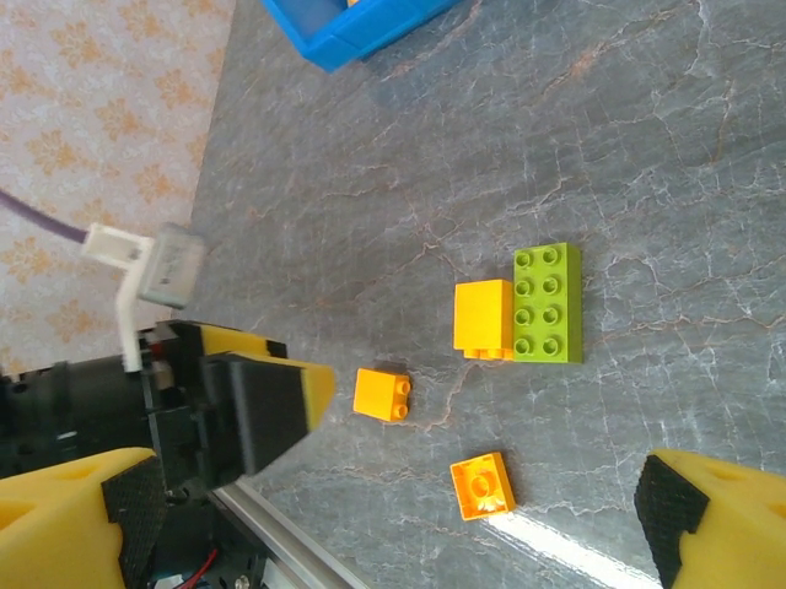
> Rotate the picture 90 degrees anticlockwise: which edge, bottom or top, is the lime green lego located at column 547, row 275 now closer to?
top
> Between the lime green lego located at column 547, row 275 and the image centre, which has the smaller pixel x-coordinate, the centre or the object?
the centre
